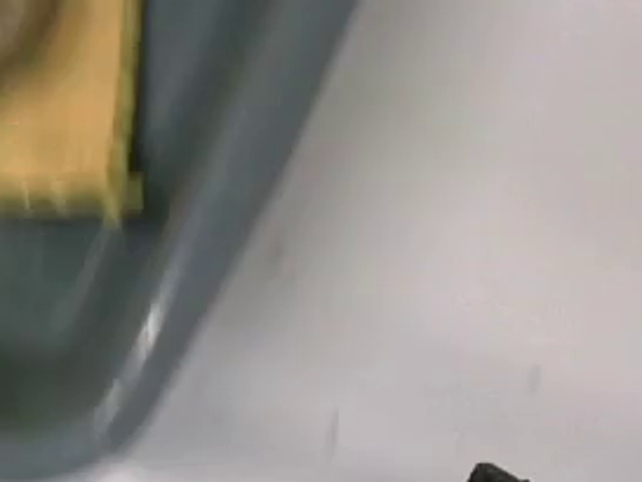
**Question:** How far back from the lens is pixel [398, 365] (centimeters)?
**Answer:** 47.2 cm.

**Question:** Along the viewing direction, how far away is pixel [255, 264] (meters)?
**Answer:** 0.459 m.

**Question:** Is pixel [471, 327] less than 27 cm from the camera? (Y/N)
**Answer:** N.

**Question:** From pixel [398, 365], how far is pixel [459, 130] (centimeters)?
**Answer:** 12.3 cm.

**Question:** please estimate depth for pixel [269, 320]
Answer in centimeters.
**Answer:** 45.9 cm.

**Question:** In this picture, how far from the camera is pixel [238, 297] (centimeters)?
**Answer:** 45.6 cm.

